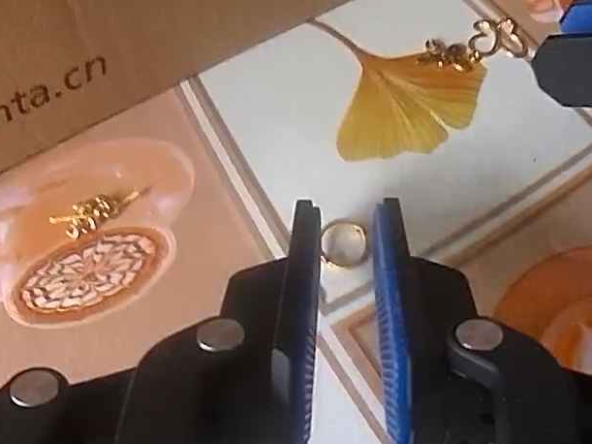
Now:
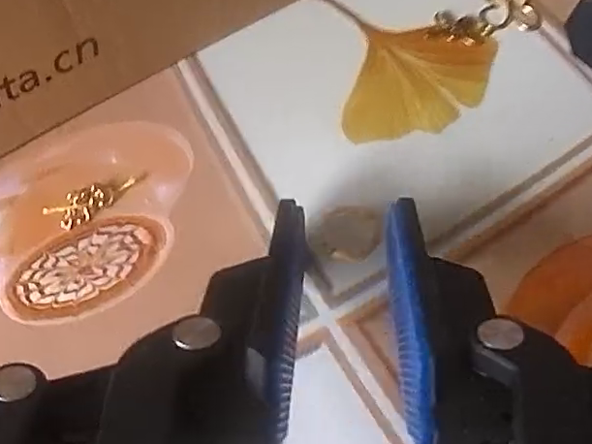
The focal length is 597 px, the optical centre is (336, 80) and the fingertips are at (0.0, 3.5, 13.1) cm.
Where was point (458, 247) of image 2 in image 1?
[449, 258]
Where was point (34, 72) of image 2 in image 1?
[44, 87]
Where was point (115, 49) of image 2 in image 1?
[123, 69]
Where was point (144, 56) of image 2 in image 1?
[150, 76]
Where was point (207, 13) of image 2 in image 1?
[210, 36]
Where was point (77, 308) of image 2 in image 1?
[82, 313]
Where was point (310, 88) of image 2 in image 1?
[306, 109]
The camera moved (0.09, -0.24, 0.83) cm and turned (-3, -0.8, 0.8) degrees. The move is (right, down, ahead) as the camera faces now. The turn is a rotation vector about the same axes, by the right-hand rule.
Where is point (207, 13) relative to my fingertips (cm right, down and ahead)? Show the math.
Match in image 1: (210, 36)
Lens distortion: small
With the camera's turn undone = (210, 36) rotated by (3, 0.8, -0.8) degrees = (217, 6)
Disparity in x = 217 - 207 = 10 px
Pixels from centre = 217 - 336 = -119 px
Depth = (focal length * move right - pixels from centre * move ahead) / disparity = (597 * 0.09 - (-119) * 0.83) / 10 = (53.73 - (-98.77)) / 10 = 152.5 / 10 = 15.2 cm
Right of the camera = (x - centre x) * depth / focal length = (207 - 336) * 15.2 / 597 = -3.3 cm
Down from the camera = (y - centre y) * depth / focal length = (13 - 80) * 15.2 / 597 = -1.7 cm
From the fingertips = (right, down, depth) - fingertips = (-3.3, -1.7, 15.2) - (0.0, 3.5, 13.1) = (-3.3, -5.2, 2.1) cm
Would the fingertips close on that exact spot? no
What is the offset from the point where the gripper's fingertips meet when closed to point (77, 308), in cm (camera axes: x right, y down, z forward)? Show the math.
Match in image 1: (82, 313)
Lens distortion: large, but it mostly cancels out here
With the camera's turn undone = (82, 313) rotated by (3, 0.8, -0.8) degrees = (99, 280)
Disparity in y = 280 - 308 = -28 px
Pixels from centre = 280 - 80 = 200 px
Depth = (focal length * move down - pixels from centre * move ahead) / disparity = (597 * (-0.24) - 200 * 0.83) / (-28) = (-143.28 - 166) / (-28) = -309.28 / (-28) = 11.0 cm
Right of the camera ≈ -5.4 cm
Down from the camera ≈ 4.8 cm
From the fingertips = (right, down, depth) - fingertips = (-5.4, 4.8, 11.0) - (0.0, 3.5, 13.1) = (-5.4, 1.3, -2.1) cm
Would the fingertips close on that exact spot? no
